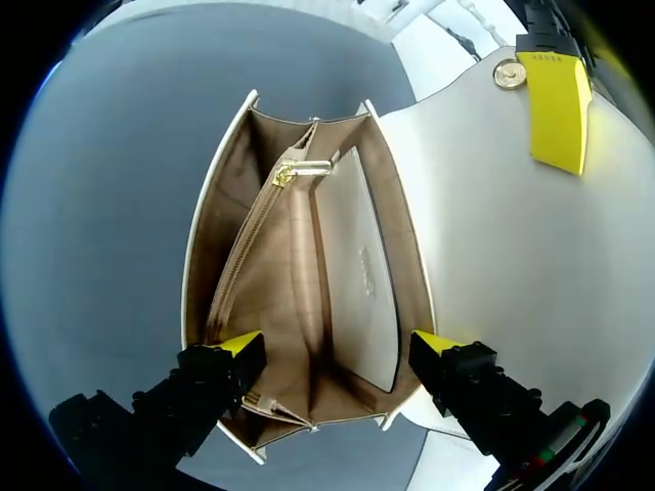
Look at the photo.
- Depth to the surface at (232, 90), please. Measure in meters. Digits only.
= 0.179
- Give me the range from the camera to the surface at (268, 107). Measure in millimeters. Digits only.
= 199
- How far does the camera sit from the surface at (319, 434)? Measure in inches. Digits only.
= 7.3
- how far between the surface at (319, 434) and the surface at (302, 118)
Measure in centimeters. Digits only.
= 37.1
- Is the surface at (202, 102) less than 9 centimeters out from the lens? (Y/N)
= N.
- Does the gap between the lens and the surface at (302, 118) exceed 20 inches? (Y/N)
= N.
